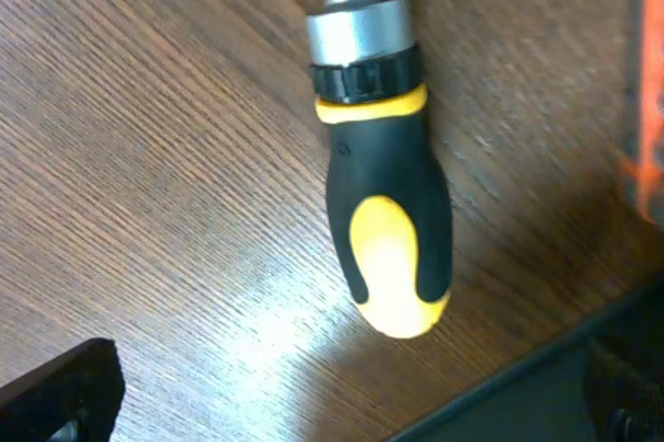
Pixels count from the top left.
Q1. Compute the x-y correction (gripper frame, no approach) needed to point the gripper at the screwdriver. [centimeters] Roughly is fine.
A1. 1 cm to the right, then 2 cm up

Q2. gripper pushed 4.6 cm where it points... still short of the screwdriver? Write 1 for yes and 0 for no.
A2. 0

